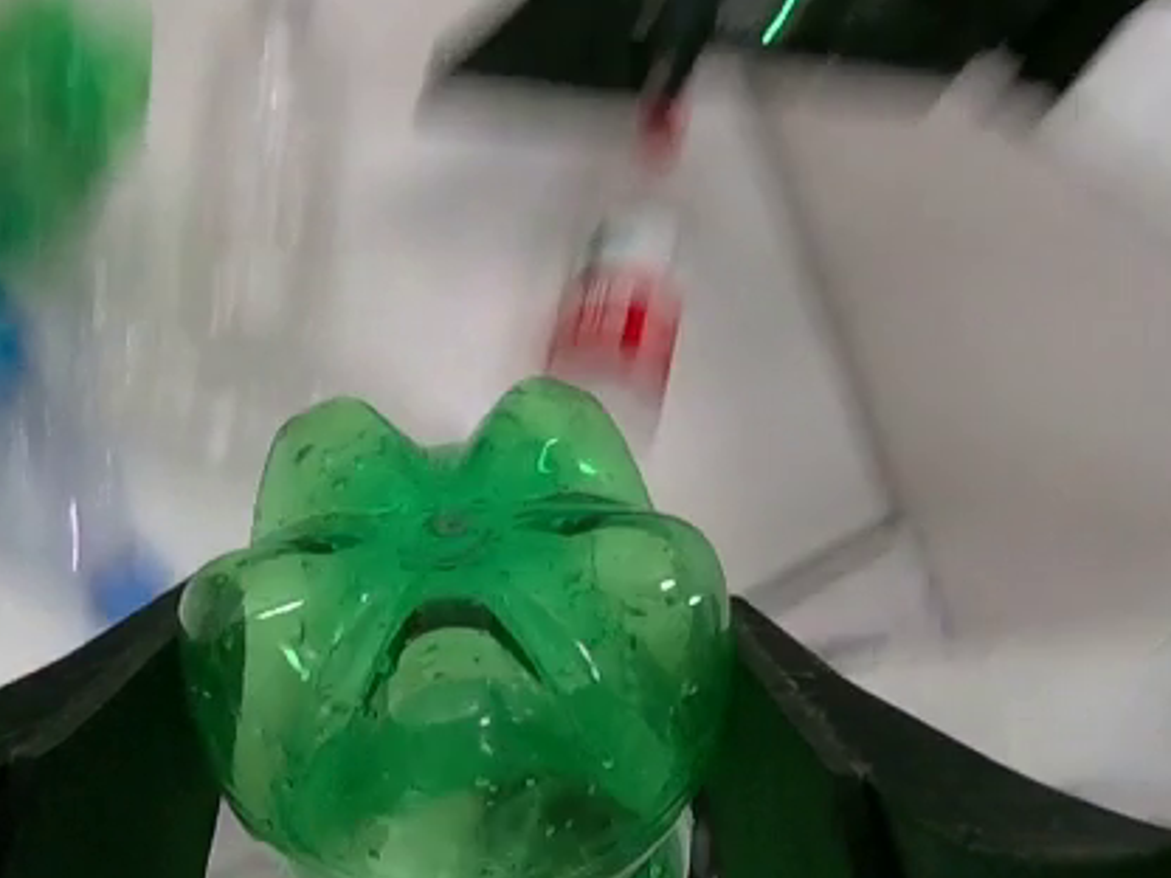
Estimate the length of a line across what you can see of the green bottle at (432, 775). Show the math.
Physical size ≈ 5.2 cm
Opposite edges: (229, 796), (714, 748)
Size in the image = √((714 − 229)² + (796 − 748)²) = 487 px
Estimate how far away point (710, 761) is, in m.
0.128
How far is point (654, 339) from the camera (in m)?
0.575
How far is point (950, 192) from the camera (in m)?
0.690
